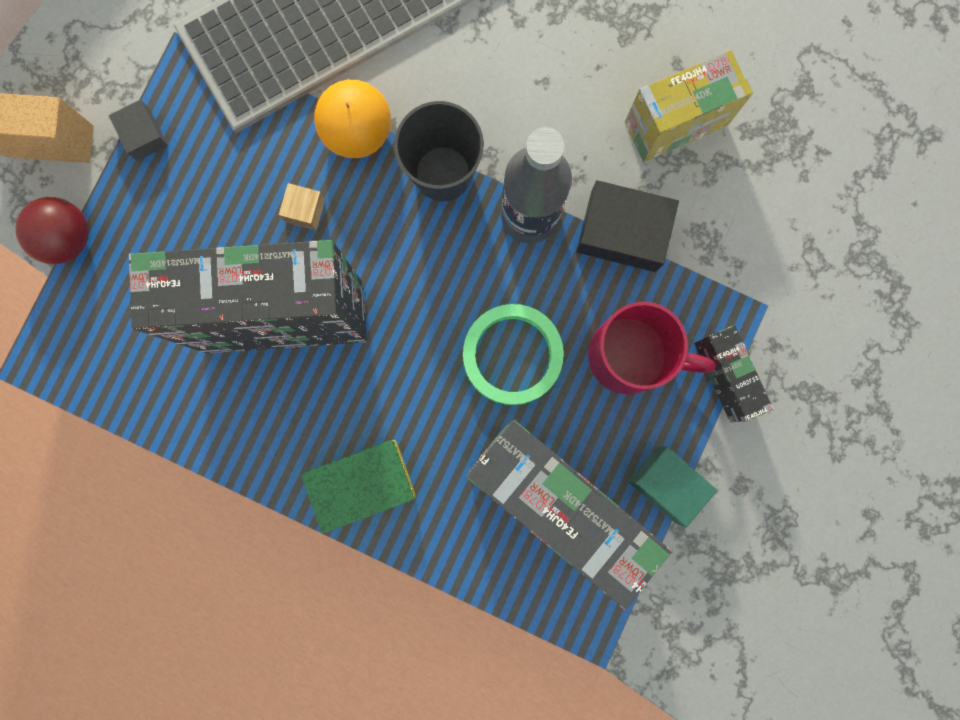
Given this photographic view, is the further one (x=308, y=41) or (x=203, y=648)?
(x=203, y=648)

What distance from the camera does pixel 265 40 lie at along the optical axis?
99.1cm

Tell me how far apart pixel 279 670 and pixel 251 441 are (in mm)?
742

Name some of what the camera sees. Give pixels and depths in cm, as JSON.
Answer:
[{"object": "ball", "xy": [52, 230], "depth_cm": 92.4}, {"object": "block", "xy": [138, 130], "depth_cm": 96.9}]

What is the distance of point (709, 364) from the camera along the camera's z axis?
89.4cm

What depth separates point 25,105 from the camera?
0.91 meters

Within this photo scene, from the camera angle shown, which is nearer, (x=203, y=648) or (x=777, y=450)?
(x=777, y=450)

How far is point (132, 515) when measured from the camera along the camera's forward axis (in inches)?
62.69

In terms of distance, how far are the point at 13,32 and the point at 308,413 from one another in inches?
22.24

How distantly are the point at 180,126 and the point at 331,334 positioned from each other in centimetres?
29.7

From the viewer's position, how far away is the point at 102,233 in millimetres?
988

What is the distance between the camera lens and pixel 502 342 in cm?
97.8

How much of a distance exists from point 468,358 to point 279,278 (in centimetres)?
24.4

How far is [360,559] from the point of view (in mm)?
1586

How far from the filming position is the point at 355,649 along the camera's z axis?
1.57 m

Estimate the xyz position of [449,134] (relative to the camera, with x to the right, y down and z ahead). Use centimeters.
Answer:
(-3.0, -22.5, 96.0)

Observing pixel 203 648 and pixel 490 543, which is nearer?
pixel 490 543

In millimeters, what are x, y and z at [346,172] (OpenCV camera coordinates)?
(-138, -194, 994)
